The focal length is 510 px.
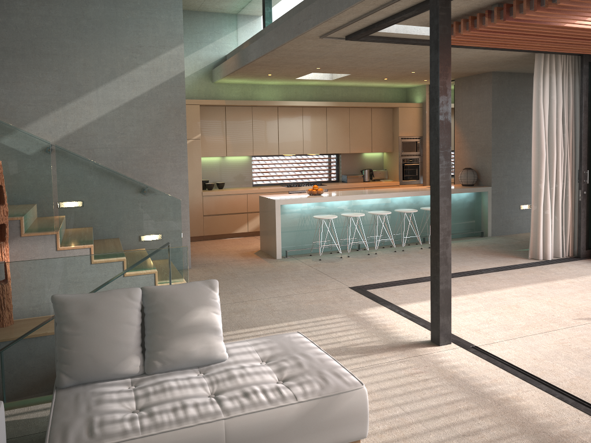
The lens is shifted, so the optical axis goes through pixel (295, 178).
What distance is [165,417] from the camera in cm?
244

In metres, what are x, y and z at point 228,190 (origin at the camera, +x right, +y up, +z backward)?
(-1.27, -0.21, -9.60)

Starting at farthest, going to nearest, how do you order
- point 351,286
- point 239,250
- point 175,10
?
point 239,250, point 175,10, point 351,286

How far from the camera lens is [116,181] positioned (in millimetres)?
5533

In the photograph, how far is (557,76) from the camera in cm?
724

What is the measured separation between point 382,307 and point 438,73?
2.51 m

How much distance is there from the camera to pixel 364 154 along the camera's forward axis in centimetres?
1119

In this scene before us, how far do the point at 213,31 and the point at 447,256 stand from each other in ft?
23.5

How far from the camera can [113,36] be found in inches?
263

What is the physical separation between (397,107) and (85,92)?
6.44 metres

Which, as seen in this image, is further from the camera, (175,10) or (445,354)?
(175,10)

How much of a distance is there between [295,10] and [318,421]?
5.25 meters

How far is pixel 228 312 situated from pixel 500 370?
8.64ft

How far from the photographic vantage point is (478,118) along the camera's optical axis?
940 cm

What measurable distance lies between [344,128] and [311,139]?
2.50 feet

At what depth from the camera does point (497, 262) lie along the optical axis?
7.22 m

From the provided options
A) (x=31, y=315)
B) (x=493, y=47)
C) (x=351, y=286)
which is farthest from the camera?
(x=351, y=286)

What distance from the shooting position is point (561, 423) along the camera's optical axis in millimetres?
3062

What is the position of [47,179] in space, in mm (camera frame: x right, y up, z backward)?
(-2571, -4, -5278)

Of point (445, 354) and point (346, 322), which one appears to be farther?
point (346, 322)

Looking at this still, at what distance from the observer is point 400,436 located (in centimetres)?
296

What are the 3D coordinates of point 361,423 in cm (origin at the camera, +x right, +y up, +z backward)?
(35, -131, -273)

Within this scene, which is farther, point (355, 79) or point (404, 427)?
point (355, 79)
